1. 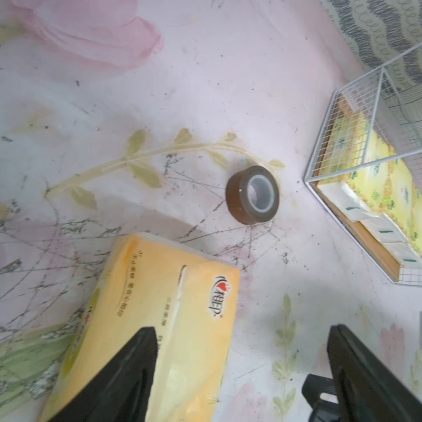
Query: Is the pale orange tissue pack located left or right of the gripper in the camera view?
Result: Left.
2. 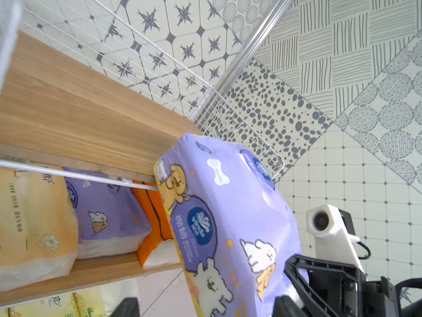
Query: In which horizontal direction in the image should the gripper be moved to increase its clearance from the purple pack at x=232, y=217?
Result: Left.
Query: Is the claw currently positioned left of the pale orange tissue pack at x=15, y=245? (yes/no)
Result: No.
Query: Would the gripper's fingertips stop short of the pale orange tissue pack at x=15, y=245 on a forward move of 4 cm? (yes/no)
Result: Yes.
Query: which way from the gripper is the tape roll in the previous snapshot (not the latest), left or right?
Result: Right.
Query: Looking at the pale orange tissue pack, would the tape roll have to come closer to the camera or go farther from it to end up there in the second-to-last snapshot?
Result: Closer.
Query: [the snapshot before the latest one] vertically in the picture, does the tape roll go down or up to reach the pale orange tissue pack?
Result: Down.
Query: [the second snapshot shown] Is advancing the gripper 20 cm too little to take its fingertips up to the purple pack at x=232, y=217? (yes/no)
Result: No.
